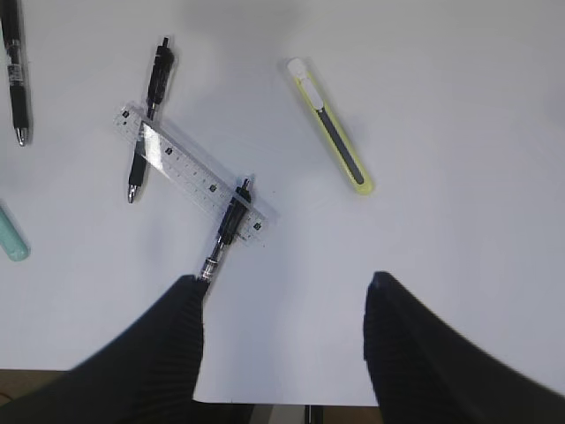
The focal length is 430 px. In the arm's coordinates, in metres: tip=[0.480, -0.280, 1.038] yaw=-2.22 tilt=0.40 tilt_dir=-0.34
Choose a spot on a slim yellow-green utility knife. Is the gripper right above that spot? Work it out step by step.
Slim yellow-green utility knife: at (338, 140)
Where the gripper would land: (310, 211)
Error right in the picture ≈ 0.022 m
Error up in the picture ≈ 0.060 m
Picture right, in the arm's axes = (cos(yaw), sin(yaw)) = (cos(-2.22), sin(-2.22)) = (-0.605, -0.797)
Picture up, in the arm's axes = (-sin(yaw), cos(yaw)) = (0.797, -0.605)
Move = error right · picture right + error up · picture up = 0.022 · (-0.605, -0.797) + 0.060 · (0.797, -0.605) = (0.035, -0.054) m
New position = tip + move = (0.480, -0.280) + (0.035, -0.054) = (0.515, -0.334) m
Distance to move = √(0.035² + (-0.054)²) = 0.064 m
Lined up (within 0.02 m)? 0.064 ≥ 0.02, so no
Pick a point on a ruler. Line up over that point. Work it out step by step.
Ruler: at (165, 154)
Where the gripper would land: (310, 211)
Error right in the picture ≈ -0.124 m
Error up in the picture ≈ 0.049 m
Picture right, in the arm's axes = (cos(yaw), sin(yaw)) = (cos(-2.22), sin(-2.22)) = (-0.605, -0.797)
Picture up, in the arm's axes = (-sin(yaw), cos(yaw)) = (0.797, -0.605)
Move = error right · picture right + error up · picture up = -0.124 · (-0.605, -0.797) + 0.049 · (0.797, -0.605) = (0.114, 0.069) m
New position = tip + move = (0.480, -0.280) + (0.114, 0.069) = (0.594, -0.211) m
Distance to move = √(0.114² + 0.069²) = 0.133 m
Lined up before the move (within 0.02 m)? 0.133 ≥ 0.02, so no
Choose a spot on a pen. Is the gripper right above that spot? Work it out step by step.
Pen: at (163, 56)
Where the gripper would land: (310, 211)
Error right in the picture ≈ -0.127 m
Error up in the picture ≈ 0.132 m
Picture right, in the arm's axes = (cos(yaw), sin(yaw)) = (cos(-2.22), sin(-2.22)) = (-0.605, -0.797)
Picture up, in the arm's axes = (-sin(yaw), cos(yaw)) = (0.797, -0.605)
Move = error right · picture right + error up · picture up = -0.127 · (-0.605, -0.797) + 0.132 · (0.797, -0.605) = (0.182, 0.021) m
New position = tip + move = (0.480, -0.280) + (0.182, 0.021) = (0.662, -0.259) m
Distance to move = √(0.182² + 0.021²) = 0.183 m
Lined up (within 0.02 m)? 0.183 ≥ 0.02, so no
